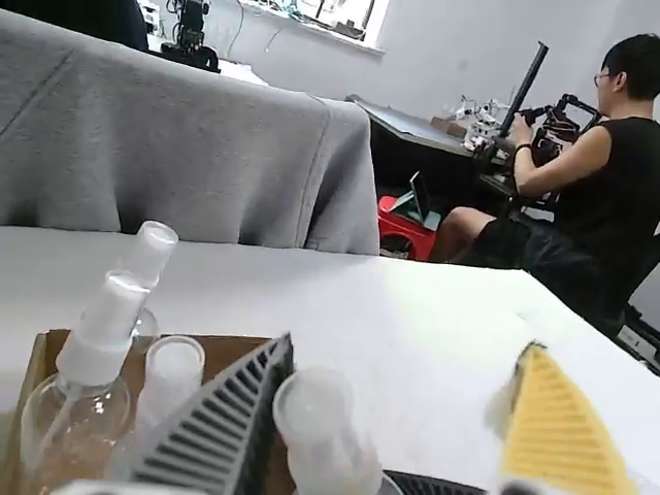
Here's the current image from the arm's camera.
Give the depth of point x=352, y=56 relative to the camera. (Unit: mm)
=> Roughly 2542 mm
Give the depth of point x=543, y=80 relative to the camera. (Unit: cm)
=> Roughly 303.3 cm
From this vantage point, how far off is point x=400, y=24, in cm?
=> Roughly 255.9 cm
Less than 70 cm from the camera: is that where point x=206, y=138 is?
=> Yes
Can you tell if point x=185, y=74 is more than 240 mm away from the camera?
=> Yes
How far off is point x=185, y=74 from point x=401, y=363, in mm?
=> Roughly 336 mm
